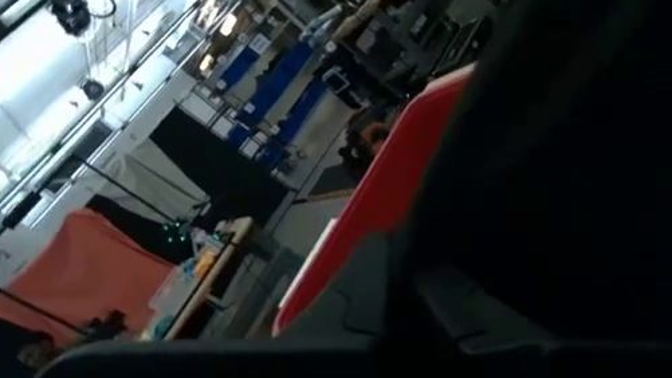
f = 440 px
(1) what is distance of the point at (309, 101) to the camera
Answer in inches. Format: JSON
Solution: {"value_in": 219.9}
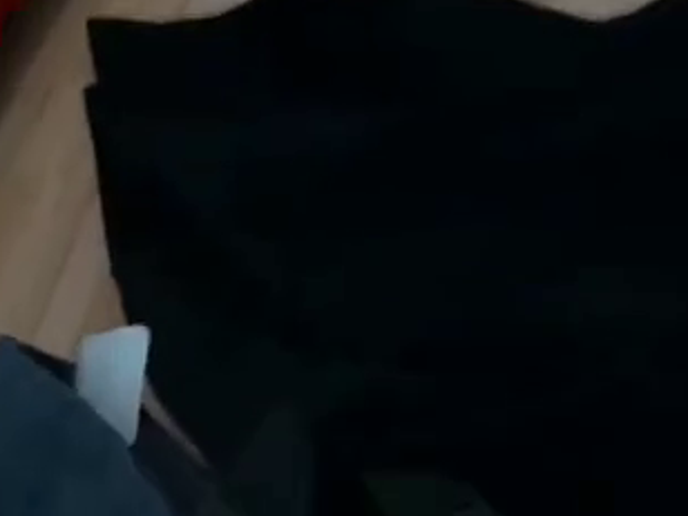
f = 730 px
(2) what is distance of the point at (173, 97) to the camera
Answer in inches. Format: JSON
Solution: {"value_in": 15.0}
